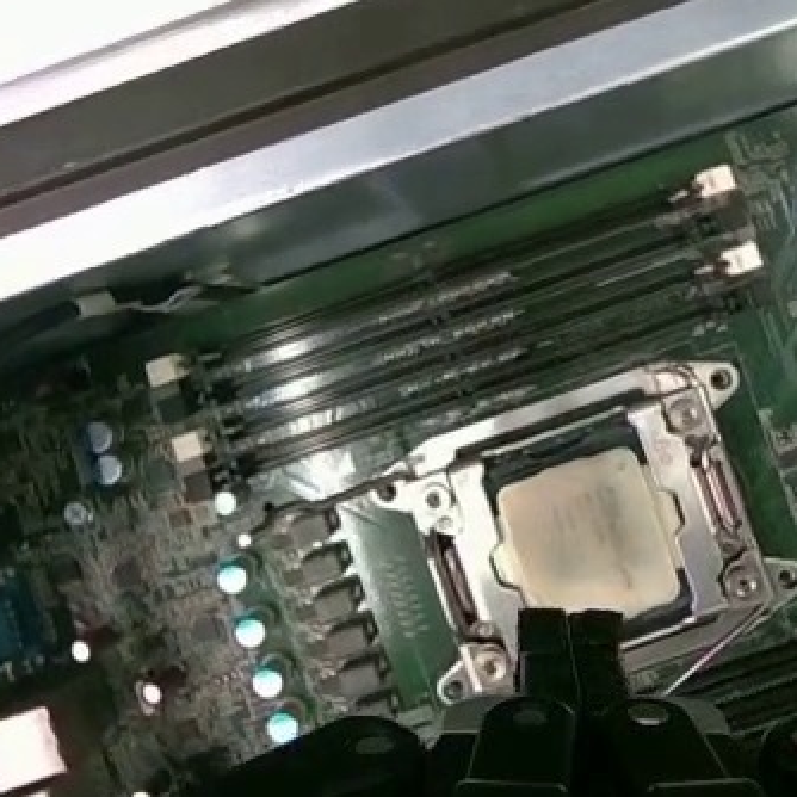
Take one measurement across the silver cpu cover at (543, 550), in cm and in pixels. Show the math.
Physical size ≈ 8.3 cm
Edges: (437, 586), (738, 486)
Size in pixels = sqrt((738 - 437)^2 + (586 - 486)^2) = 317 px
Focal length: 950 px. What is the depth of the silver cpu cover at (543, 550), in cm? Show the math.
Depth = focal length * physical size / size in pixels = 950 * 8.3 / 317 = 24.9 cm
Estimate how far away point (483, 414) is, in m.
0.253
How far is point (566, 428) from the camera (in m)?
0.248
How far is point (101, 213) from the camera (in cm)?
10.7
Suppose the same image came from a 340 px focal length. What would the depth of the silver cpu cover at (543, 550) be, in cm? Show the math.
Depth = focal length * physical size / size in pixels = 340 * 8.3 / 317 = 8.9 cm
